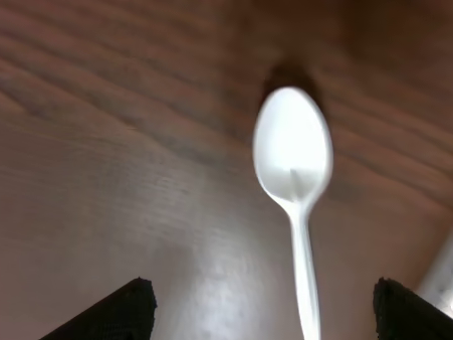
Question: How far is it from the fingertips to the spoon in cm? Round it. Not visible? Then just say "NOT_FOUND".
Answer: approx. 8 cm

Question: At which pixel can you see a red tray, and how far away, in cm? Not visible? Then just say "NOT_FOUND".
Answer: NOT_FOUND

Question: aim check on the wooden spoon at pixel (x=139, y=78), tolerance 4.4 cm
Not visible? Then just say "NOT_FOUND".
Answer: NOT_FOUND

